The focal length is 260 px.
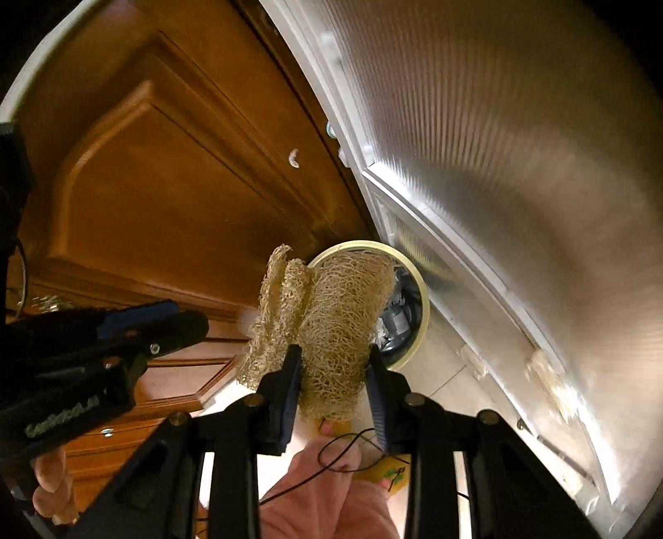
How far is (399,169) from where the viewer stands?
20.1cm

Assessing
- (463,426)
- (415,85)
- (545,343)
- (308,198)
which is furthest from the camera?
(308,198)

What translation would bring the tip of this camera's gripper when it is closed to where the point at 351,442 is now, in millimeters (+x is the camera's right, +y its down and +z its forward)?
(40, 302, 338)

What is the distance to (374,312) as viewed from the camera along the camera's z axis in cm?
10.8

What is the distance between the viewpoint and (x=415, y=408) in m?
0.068

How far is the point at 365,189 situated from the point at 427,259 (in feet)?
0.472

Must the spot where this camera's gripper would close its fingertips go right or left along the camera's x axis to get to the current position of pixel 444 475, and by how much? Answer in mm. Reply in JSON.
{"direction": "right", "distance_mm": 25}

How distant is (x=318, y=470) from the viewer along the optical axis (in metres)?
0.366

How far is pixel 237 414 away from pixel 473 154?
6.16 inches

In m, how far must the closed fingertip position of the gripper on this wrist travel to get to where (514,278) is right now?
0.146

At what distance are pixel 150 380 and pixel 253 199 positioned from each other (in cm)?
36.6

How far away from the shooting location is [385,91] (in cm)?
11.8

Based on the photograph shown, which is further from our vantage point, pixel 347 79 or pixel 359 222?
pixel 359 222

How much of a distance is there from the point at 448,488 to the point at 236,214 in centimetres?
28.5

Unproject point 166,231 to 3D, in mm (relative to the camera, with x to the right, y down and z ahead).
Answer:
(-163, -52, 207)

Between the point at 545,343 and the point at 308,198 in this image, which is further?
the point at 308,198

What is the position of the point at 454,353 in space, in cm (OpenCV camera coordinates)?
(30.2, 16.9, 56.1)

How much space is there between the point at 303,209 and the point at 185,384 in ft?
1.424

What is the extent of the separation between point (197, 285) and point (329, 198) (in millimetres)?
211

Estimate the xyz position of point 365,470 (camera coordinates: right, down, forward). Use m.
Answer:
(0.075, 0.427, 0.466)

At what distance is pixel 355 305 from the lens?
10.6 centimetres

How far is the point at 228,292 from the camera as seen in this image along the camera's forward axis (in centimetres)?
35.4

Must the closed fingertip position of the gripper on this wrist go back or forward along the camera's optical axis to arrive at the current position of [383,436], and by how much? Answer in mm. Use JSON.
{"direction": "back", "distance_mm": 63}

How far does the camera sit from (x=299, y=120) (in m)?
0.207

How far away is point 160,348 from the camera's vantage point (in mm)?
121

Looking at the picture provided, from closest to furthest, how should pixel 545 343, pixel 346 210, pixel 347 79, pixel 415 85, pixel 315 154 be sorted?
pixel 415 85
pixel 347 79
pixel 545 343
pixel 315 154
pixel 346 210

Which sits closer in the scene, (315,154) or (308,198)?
(315,154)
